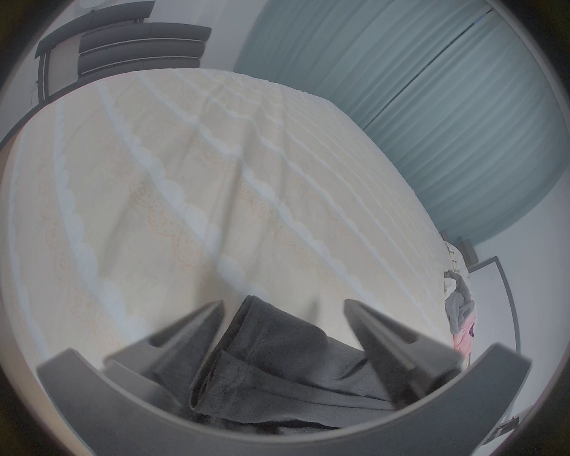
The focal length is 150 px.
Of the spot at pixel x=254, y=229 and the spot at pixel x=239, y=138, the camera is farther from the spot at pixel x=239, y=138.
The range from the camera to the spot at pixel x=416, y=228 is 17.2 inches.
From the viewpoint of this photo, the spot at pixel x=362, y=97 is 38.2 inches away.
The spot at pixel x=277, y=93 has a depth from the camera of 14.7 inches.
